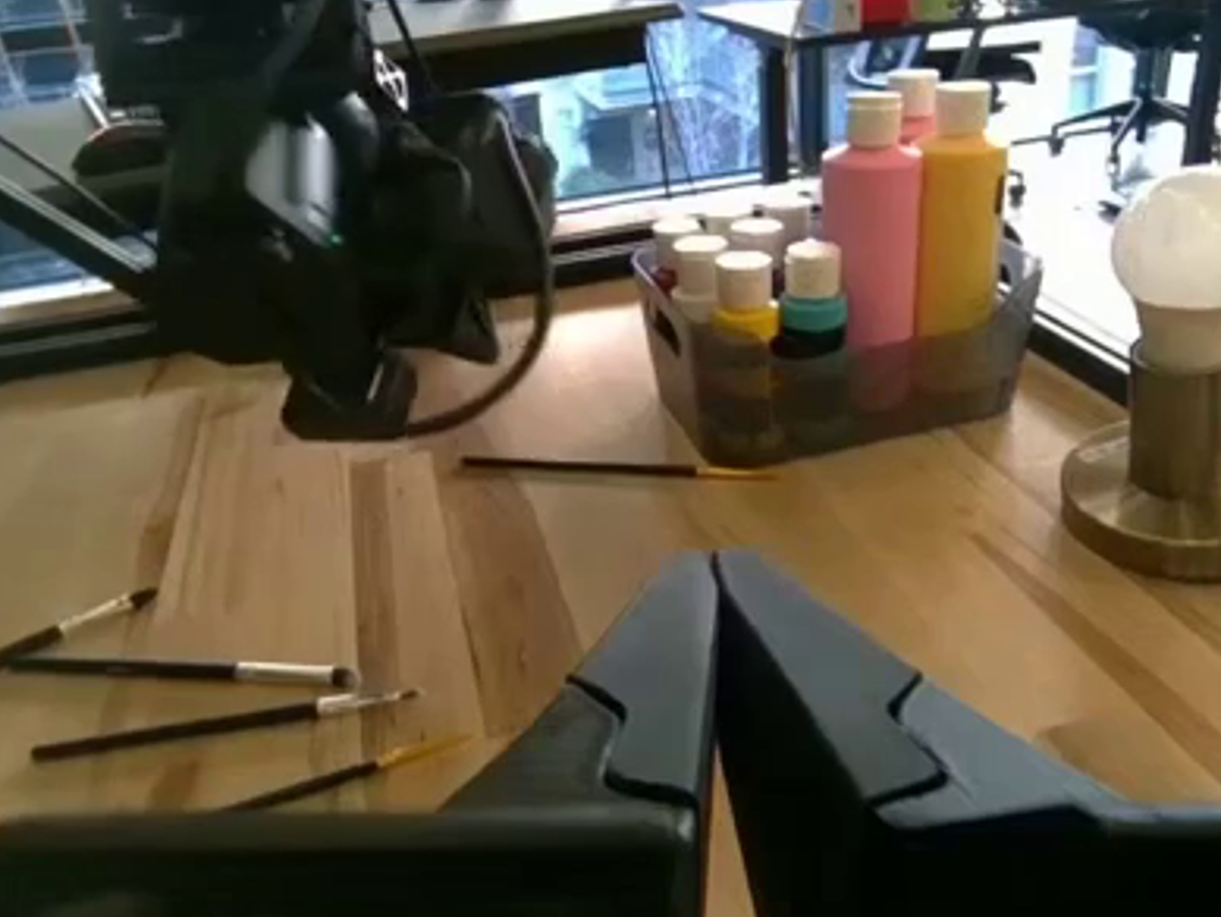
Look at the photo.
Is the yellow bottle located at 962,155 too wide for a parallel gripper with a 0.02 m stroke?
[A] No [B] Yes
Answer: [B] Yes
What is the camera-frame offset (left/right, up/down, forward/back) of the yellow bottle located at 962,155 relative to the pink bottle located at 871,193?
[A] 0.04 m right, then 0.02 m up, then 0.00 m back [B] 0.04 m left, then 0.02 m up, then 0.00 m back
Answer: [A] 0.04 m right, then 0.02 m up, then 0.00 m back
